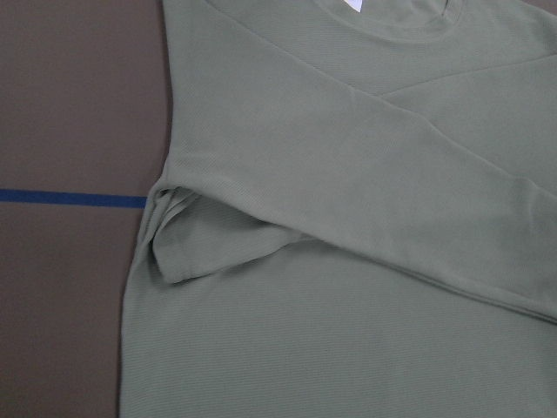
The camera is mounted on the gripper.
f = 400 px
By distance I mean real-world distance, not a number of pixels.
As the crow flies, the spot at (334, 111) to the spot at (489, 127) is 17.3cm.
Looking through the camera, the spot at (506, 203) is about 40.4cm away.
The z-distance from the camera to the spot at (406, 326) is 34.8cm.
